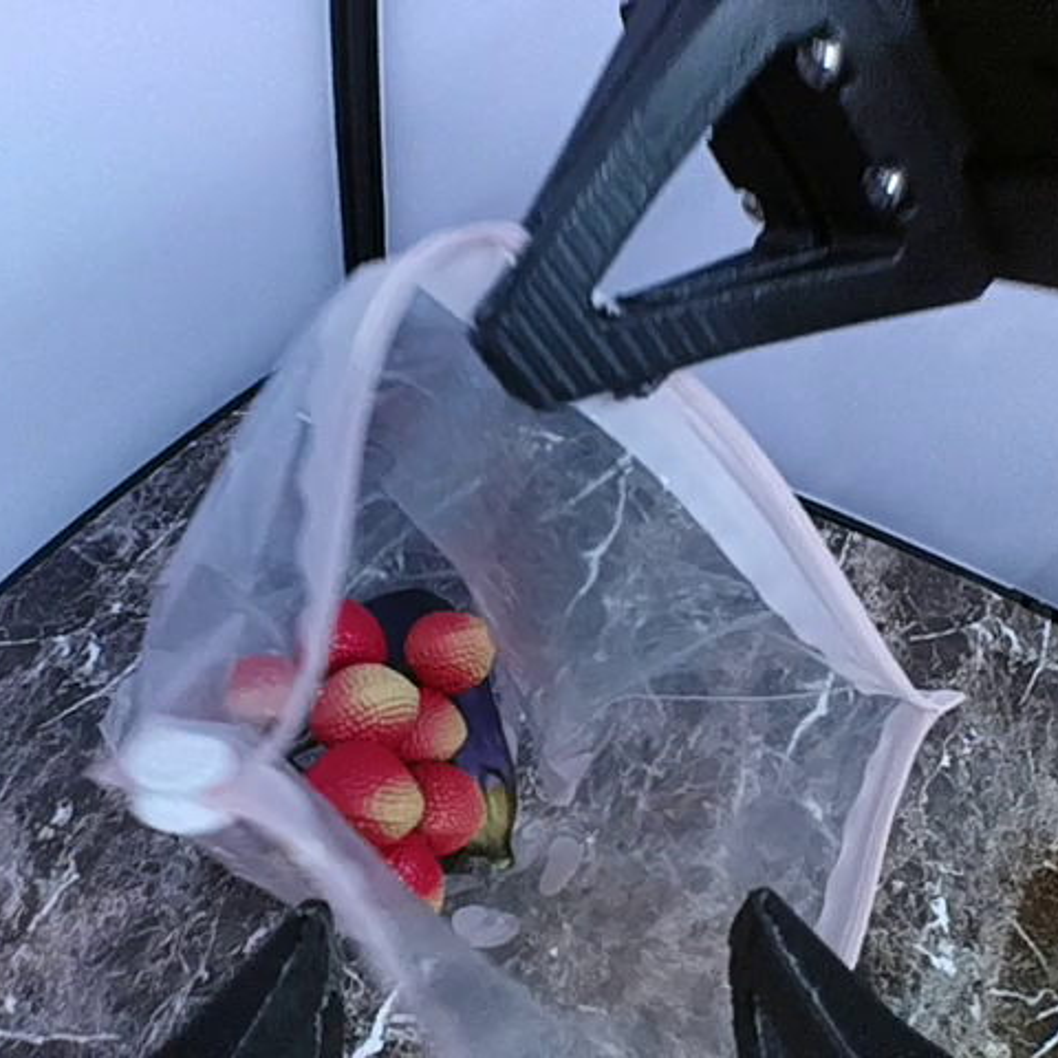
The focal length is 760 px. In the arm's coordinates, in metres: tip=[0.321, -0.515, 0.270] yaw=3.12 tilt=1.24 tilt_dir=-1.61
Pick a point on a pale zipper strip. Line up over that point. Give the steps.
Pale zipper strip: pixel (761, 508)
Where the gripper would land: below the picture
Error right in the picture ~ 0.036 m
Error up in the picture ~ 0.060 m
Picture right, in the arm's axes = (cos(yaw), sin(yaw)) = (cos(3.12), sin(3.12)) = (-1.000, 0.022)
Picture up, in the arm's axes = (-sin(yaw), cos(yaw)) = (-0.022, -1.000)
Move = error right * picture right + error up * picture up = 0.036 * (-1.000, 0.022) + 0.060 * (-0.022, -1.000) = (-0.037, -0.059) m
Target = tip + move = (0.321, -0.515) + (-0.037, -0.059) = (0.284, -0.574) m
Distance to move = sqrt((-0.037)**2 + (-0.059)**2) = 0.070 m
Already lined up (within 0.02 m)? 0.070 >= 0.02, so no
